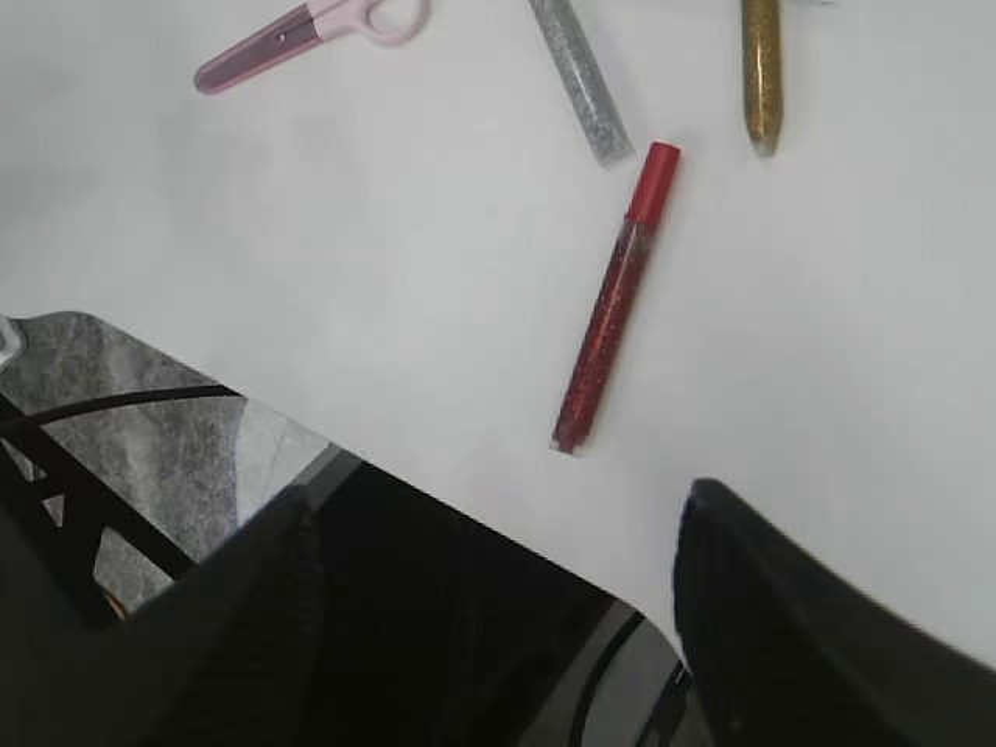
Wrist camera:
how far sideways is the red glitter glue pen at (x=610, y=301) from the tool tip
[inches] Right 2.0 inches
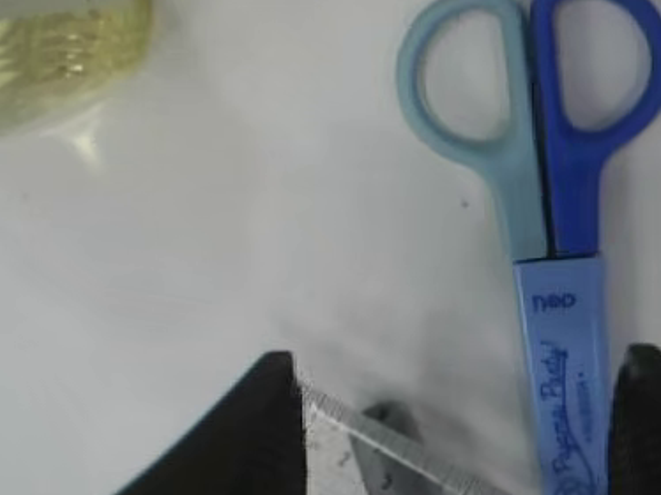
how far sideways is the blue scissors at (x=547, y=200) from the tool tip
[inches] Right 0.8 inches
